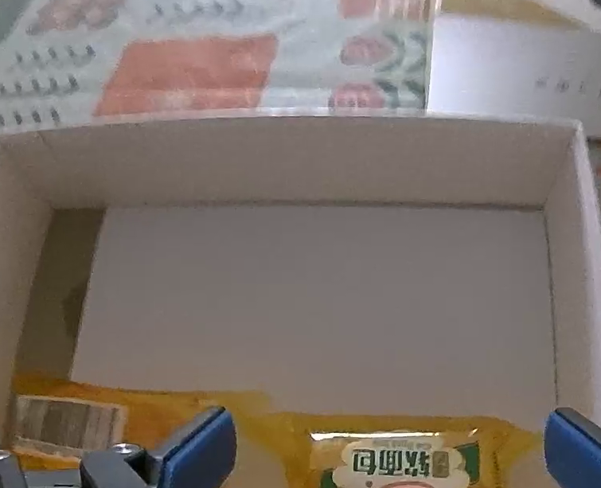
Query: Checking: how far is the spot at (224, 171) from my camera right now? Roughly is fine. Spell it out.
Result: two hundred sixty-two millimetres
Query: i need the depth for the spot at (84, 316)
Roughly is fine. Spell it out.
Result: two hundred fifty-nine millimetres
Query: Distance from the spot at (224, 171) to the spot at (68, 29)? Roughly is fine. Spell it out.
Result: one hundred ninety-three millimetres
